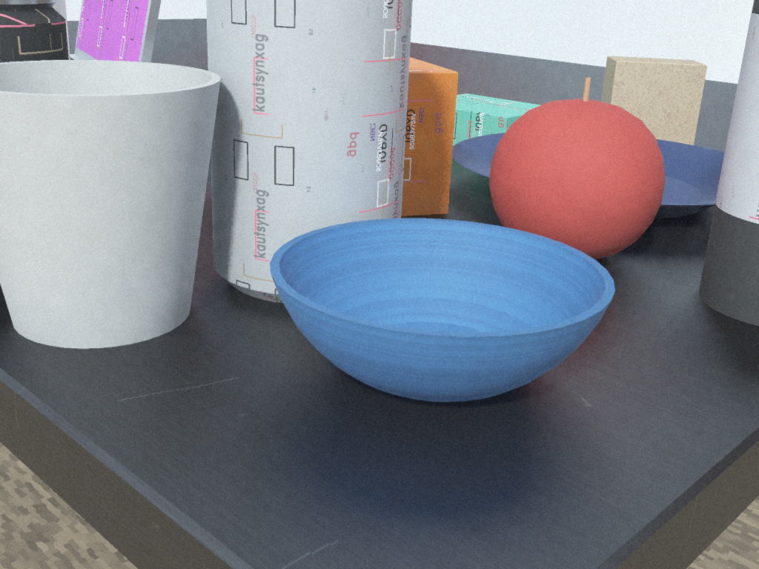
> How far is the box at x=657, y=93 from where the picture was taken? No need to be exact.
about 613mm
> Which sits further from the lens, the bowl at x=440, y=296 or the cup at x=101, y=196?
the bowl
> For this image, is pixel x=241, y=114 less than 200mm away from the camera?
no
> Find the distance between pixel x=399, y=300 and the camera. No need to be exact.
about 316mm
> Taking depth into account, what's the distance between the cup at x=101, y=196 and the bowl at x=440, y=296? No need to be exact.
about 126mm
